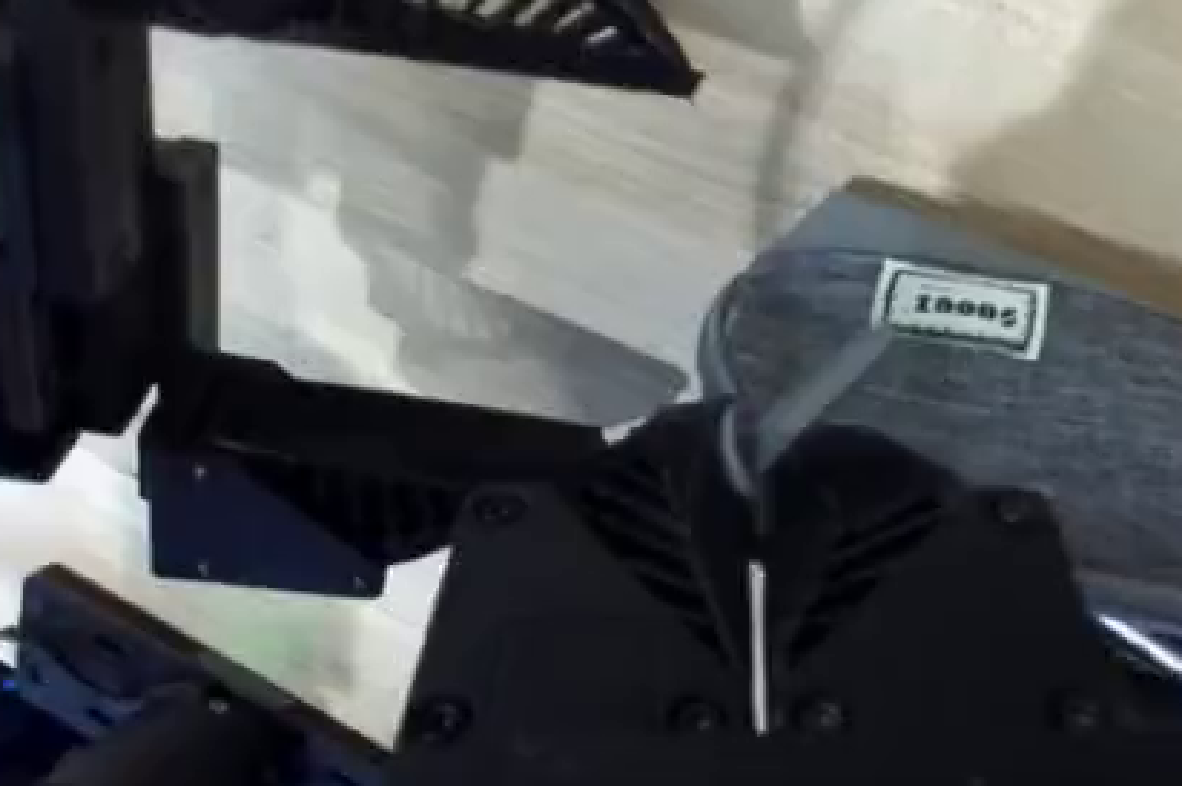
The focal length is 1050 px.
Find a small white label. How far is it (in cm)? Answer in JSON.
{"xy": [939, 302], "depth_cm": 23.4}
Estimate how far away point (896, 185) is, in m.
0.276
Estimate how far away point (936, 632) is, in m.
0.122
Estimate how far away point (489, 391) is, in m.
0.336
